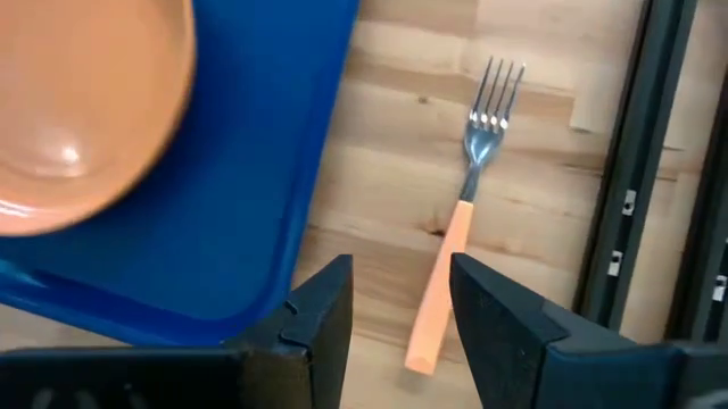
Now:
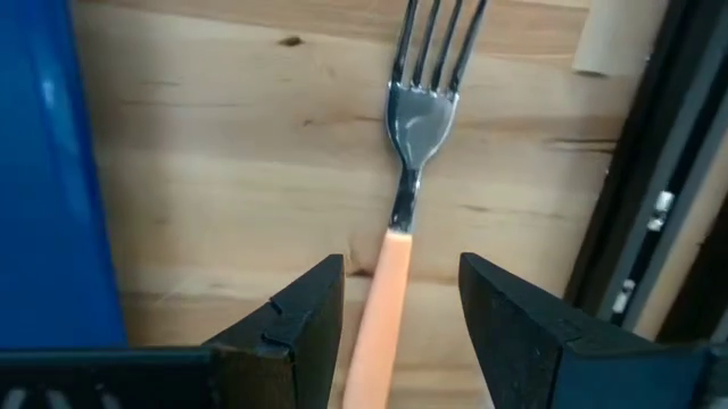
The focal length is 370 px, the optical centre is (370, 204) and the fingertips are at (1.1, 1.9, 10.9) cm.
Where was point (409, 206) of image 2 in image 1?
[473, 183]
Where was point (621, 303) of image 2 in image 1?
[614, 269]
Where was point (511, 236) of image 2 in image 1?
[537, 222]
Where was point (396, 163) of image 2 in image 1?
[467, 164]
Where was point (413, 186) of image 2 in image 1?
[476, 178]
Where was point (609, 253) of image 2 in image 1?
[600, 239]
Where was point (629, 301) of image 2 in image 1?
[620, 268]
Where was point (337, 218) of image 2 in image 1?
[430, 194]
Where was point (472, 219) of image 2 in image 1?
[511, 207]
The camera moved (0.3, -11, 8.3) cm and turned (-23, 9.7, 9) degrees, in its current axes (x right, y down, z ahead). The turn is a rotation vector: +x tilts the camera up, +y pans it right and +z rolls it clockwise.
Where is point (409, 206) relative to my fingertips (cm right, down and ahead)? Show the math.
Match in image 1: (473, 183)
Lens distortion: small
With the camera's turn undone = (473, 183) rotated by (23, -9.7, -9) degrees = (398, 12)
Shift in y = 12 − 206 = -194 px
Pixels from centre = 12 − 204 = -192 px
Depth = (focal length × move down − pixels from centre × move ahead) / shift = (370 × (-11) − (-192) × 8.3) / (-194) = (-4070 − (-1593.6)) / (-194) = -2476.4 / (-194) = 12.8 cm
Right of the camera = (x − centre x) × depth / focal length = (409 − 370) × 12.8 / 370 = 1.3 cm
Down from the camera = (y − centre y) × depth / focal length = (206 − 204) × 12.8 / 370 = 0.1 cm
From the fingertips = (right, down, depth) − fingertips = (1.3, 0.1, 12.8) − (1.1, 1.9, 10.9) = (0.2, -1.8, 1.9) cm
Would the fingertips close on that exact spot? no
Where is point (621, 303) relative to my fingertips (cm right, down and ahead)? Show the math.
Match in image 1: (614, 269)
Lens distortion: small
With the camera's turn undone = (614, 269) rotated by (23, -9.7, -9) degrees = (533, 87)
Shift in y = 87 − 303 = -216 px
Pixels from centre = 87 − 204 = -117 px
Depth = (focal length × move down − pixels from centre × move ahead) / shift = (370 × (-11) − (-117) × 8.3) / (-216) = (-4070 − (-971.1)) / (-216) = -3098.9 / (-216) = 14.3 cm
Right of the camera = (x − centre x) × depth / focal length = (621 − 370) × 14.3 / 370 = 9.7 cm
Down from the camera = (y − centre y) × depth / focal length = (303 − 204) × 14.3 / 370 = 3.8 cm
From the fingertips = (right, down, depth) − fingertips = (9.7, 3.8, 14.3) − (1.1, 1.9, 10.9) = (8.6, 1.9, 3.4) cm
Would the fingertips close on that exact spot? no
